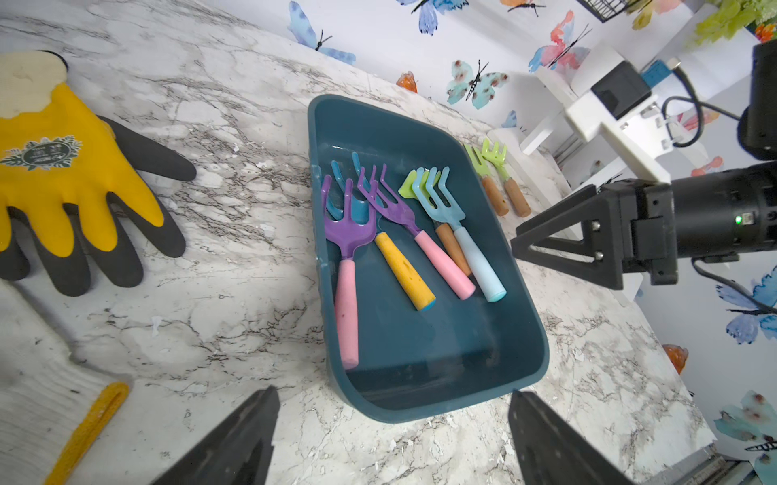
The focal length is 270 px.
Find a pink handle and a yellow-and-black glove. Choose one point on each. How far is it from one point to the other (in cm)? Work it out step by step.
Pink handle: pixel (451, 273), depth ~ 35.6 cm
Yellow-and-black glove: pixel (71, 157), depth ~ 22.3 cm
Gap in the image plane ~ 35.7 cm
Depth gap = 35.6 - 22.3 = 13.3 cm
Straight-line distance = sqrt(gap in the image plane**2 + depth gap**2) = sqrt(35.7**2 + 13.3**2) = 38.1 cm
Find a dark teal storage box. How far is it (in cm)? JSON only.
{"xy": [449, 357], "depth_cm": 31.4}
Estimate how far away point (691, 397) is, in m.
0.554
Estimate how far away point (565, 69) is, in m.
0.661
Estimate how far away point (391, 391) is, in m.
0.263
